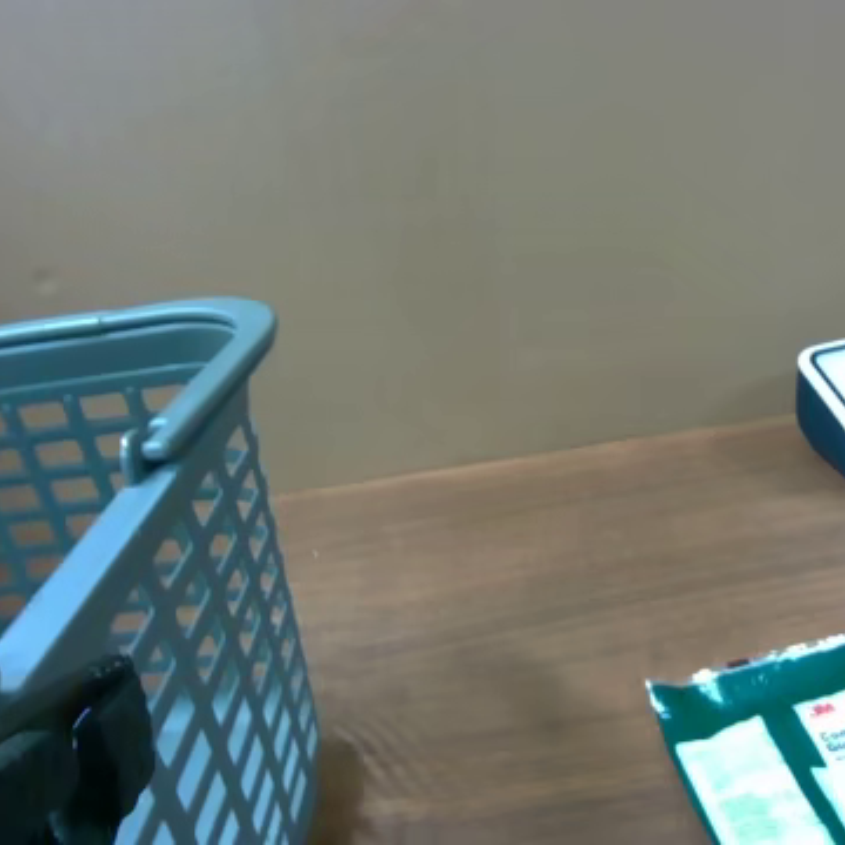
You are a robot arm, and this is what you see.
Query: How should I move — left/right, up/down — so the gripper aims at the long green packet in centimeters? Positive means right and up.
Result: (13.6, -26.8)
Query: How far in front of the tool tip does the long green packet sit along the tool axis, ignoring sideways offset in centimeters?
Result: 24.0
